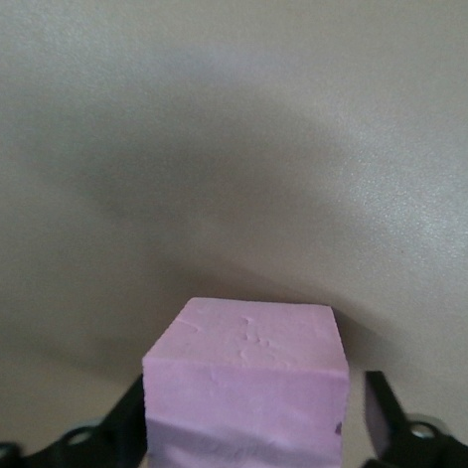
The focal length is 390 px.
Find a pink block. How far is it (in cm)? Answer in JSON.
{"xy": [244, 377], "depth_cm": 11.1}
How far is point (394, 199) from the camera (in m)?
0.159
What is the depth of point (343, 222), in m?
0.162
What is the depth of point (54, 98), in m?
0.157
